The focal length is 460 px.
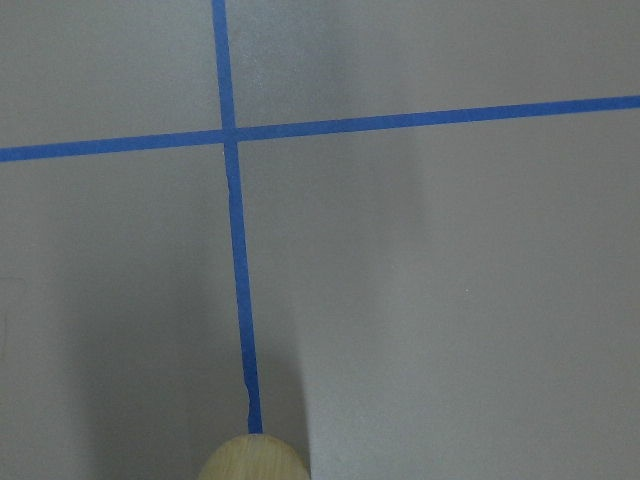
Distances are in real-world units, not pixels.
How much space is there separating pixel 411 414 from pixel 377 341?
59mm

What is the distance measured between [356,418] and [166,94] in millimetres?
277

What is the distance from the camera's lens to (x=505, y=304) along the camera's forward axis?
34.9 centimetres

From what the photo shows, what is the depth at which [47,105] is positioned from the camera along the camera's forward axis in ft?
1.113

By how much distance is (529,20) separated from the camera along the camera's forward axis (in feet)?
1.196

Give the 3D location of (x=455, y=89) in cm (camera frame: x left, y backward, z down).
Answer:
(-10.4, -35.7, -11.5)

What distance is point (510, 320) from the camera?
348mm

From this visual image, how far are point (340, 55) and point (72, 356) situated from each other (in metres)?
0.296

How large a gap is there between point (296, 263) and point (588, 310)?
0.739 feet

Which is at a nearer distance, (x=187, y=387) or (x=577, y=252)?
(x=187, y=387)

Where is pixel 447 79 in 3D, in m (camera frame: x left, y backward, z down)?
(-0.098, -0.358, -0.123)

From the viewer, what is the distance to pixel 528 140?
0.358 m

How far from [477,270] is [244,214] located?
0.180m

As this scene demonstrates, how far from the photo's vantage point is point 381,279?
345mm

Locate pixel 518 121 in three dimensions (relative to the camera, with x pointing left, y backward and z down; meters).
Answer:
(-0.153, -0.359, -0.091)

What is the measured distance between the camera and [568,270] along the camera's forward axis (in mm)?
353

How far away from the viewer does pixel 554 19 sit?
0.366 meters

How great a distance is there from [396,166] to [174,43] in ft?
0.627

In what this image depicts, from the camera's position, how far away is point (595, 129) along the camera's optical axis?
0.362m
